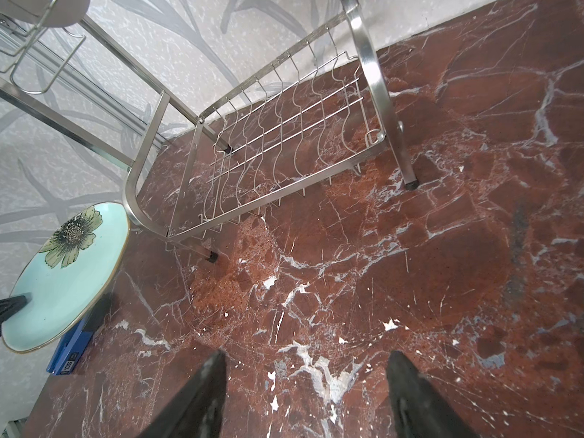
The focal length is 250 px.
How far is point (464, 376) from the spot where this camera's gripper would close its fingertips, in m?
0.170

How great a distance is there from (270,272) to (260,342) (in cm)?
8.0

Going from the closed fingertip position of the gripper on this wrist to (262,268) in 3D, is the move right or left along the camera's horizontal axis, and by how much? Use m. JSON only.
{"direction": "left", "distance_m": 0.043}

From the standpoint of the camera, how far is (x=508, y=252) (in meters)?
0.199

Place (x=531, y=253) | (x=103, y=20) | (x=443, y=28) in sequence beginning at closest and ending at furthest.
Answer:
1. (x=531, y=253)
2. (x=443, y=28)
3. (x=103, y=20)

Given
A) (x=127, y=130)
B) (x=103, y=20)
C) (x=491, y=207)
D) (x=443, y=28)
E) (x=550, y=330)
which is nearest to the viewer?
(x=550, y=330)

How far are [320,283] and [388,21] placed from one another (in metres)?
0.406

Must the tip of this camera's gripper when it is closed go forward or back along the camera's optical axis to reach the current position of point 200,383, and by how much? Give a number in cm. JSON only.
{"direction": "back", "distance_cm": 1.8}

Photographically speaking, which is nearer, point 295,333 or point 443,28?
point 295,333

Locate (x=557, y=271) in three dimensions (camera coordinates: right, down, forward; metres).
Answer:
(0.203, 0.037, 0.178)

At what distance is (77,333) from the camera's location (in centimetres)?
51.1

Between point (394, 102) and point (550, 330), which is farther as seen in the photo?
point (394, 102)

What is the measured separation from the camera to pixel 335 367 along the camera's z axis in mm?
238

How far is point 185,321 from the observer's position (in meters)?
0.387

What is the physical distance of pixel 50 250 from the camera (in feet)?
1.284

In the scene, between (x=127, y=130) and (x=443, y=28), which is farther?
(x=127, y=130)

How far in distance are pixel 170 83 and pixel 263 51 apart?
28.1cm

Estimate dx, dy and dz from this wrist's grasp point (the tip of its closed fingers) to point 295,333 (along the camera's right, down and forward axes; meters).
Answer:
(0.001, 0.069, 0.182)

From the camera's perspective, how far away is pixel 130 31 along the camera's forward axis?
538 mm

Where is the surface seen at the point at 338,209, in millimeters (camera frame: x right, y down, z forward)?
(60, -11, 314)

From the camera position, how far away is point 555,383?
15.6 centimetres

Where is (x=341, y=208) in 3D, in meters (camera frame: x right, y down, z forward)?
(0.064, -0.012, 0.312)

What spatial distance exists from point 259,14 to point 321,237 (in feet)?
1.301

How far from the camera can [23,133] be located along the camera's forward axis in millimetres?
609

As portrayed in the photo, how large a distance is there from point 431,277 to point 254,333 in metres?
0.212

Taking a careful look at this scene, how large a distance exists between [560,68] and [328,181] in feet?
0.854

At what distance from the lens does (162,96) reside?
41.6 cm
